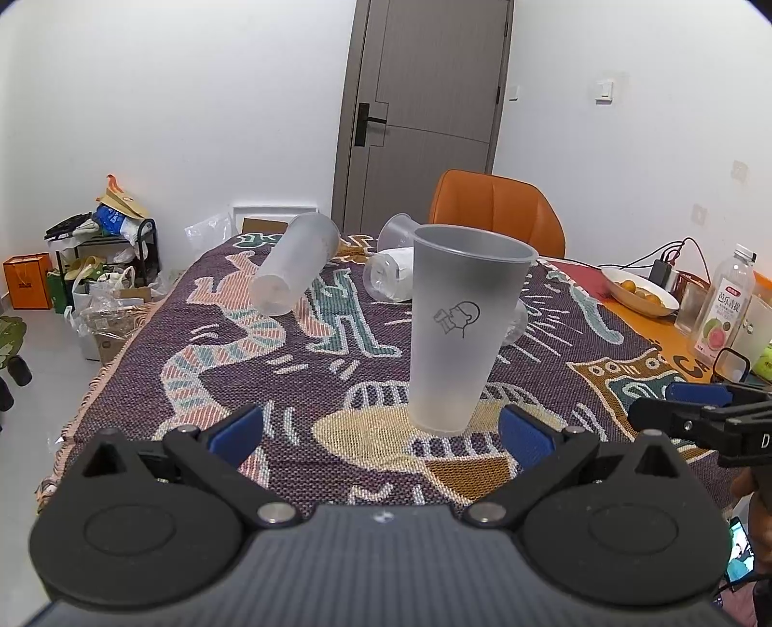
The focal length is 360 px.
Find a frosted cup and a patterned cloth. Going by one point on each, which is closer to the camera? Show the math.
Frosted cup: at (467, 273), depth: about 19.7 cm
Patterned cloth: at (325, 369), depth: about 32.5 cm
Depths: 19.7 < 32.5
Answer: frosted cup
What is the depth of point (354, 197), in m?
1.81
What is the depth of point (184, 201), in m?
1.61
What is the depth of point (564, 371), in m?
0.36
